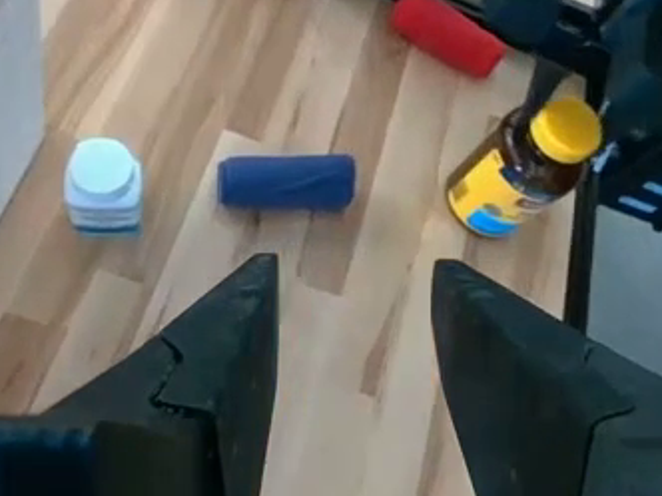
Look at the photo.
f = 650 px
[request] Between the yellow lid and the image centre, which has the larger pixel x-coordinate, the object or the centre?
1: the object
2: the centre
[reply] 1: the object
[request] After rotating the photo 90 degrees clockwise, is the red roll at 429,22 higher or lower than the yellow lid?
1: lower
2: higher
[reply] 2: higher
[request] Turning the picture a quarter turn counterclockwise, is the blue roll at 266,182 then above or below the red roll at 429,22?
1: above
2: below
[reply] 2: below
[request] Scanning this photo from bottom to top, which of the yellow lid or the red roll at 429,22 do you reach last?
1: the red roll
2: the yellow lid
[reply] 1: the red roll
